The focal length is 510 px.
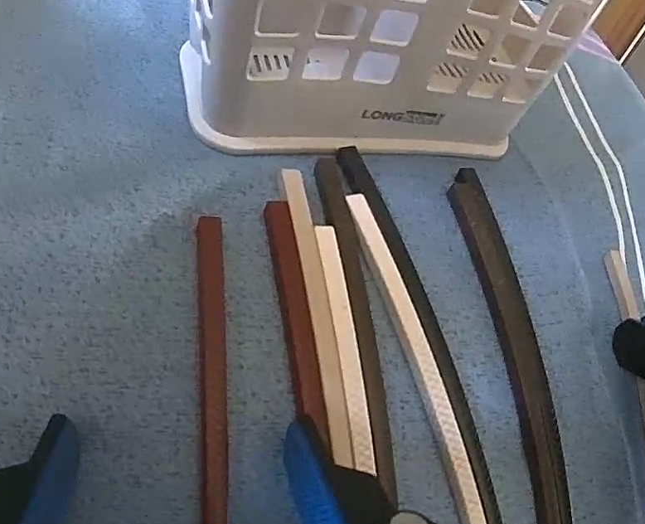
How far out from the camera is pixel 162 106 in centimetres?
16.7

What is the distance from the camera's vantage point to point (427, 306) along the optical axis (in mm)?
157

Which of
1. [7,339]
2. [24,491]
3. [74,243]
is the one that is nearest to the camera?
[24,491]

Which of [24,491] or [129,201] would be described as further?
[129,201]

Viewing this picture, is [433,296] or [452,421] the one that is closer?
[452,421]

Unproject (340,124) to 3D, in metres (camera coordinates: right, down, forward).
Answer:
(0.008, -0.048, 0.176)

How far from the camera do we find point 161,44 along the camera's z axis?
0.18 metres

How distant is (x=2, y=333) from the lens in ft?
0.36

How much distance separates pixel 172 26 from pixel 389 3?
101 millimetres

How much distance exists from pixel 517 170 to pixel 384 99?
0.245ft

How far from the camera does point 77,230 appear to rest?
0.437 feet

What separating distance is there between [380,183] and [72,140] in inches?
4.15

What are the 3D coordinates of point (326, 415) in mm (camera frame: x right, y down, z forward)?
(2, 40, 131)

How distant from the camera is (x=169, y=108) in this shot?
0.17 m

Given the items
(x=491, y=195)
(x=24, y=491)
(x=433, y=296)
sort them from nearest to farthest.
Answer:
(x=24, y=491) < (x=433, y=296) < (x=491, y=195)

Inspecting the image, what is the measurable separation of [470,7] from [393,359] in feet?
0.36

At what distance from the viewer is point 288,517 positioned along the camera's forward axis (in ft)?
0.38

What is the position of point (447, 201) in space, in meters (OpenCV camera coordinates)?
(0.047, -0.022, 0.185)

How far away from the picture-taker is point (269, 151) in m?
0.17

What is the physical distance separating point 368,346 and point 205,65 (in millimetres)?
99

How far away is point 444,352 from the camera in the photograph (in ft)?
0.50

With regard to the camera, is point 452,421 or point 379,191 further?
point 379,191

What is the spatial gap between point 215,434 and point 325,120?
10.9cm
